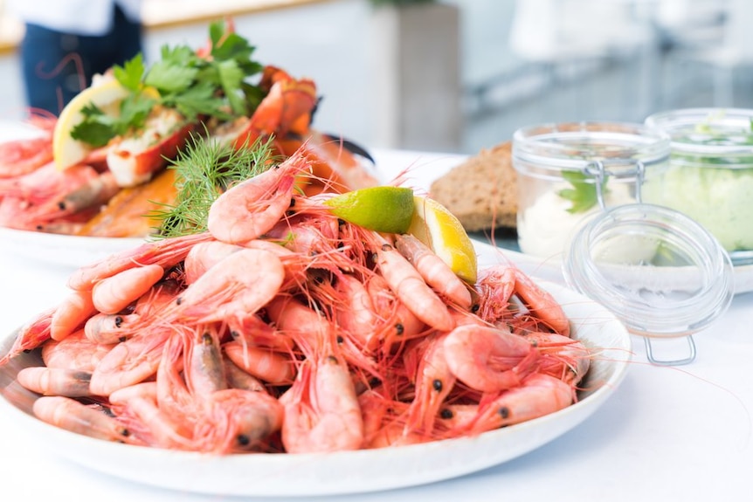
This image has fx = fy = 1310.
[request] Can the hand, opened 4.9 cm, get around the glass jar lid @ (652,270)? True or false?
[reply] False.
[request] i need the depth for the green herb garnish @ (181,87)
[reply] 92 cm.
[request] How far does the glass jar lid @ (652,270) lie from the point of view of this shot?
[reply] 76 cm.
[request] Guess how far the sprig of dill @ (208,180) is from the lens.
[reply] 71 cm.
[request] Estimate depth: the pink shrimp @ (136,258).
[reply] 65 cm.
